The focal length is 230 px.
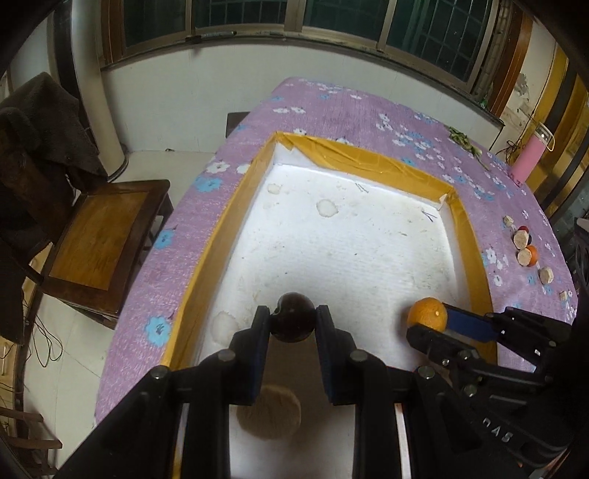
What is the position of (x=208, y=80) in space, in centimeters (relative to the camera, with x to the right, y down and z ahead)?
(-47.7, -100.3, 96.7)

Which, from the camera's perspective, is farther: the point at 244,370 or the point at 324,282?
the point at 324,282

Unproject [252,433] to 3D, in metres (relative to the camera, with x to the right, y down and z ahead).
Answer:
(-0.020, 0.095, 0.090)

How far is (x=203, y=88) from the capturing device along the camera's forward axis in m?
1.012

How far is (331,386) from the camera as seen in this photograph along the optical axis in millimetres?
68

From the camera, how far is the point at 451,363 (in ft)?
0.303

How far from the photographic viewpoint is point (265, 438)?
9.0 centimetres

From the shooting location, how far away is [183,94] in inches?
40.69

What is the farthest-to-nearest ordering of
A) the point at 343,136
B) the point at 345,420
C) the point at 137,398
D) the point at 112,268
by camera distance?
1. the point at 112,268
2. the point at 343,136
3. the point at 345,420
4. the point at 137,398

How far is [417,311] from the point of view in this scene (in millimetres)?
138

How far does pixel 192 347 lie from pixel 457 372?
0.504ft

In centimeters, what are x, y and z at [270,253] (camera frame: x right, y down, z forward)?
(-1.7, 0.0, 18.1)

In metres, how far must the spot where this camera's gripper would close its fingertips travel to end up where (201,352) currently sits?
0.067

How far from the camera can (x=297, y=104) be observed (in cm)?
35.4

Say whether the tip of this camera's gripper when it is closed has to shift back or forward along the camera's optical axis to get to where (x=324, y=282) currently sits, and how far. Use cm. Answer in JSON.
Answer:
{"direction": "forward", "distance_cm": 4.3}

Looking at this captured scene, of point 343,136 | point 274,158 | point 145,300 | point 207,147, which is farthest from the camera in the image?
point 207,147

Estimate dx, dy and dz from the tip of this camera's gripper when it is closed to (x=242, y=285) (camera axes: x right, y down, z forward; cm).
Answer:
(-3.5, -1.1, 3.3)

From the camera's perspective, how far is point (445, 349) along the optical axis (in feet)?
0.332

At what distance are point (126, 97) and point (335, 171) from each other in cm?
174.9

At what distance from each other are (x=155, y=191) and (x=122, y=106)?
1322mm

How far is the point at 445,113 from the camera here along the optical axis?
0.883m

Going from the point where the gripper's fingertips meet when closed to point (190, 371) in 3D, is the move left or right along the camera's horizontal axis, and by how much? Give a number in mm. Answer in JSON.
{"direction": "left", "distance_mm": 39}

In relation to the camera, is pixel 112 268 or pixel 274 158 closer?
pixel 274 158

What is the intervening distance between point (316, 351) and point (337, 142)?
202mm

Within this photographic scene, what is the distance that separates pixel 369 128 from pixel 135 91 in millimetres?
1611

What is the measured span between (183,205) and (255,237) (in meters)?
0.080

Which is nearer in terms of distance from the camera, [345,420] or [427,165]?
[345,420]
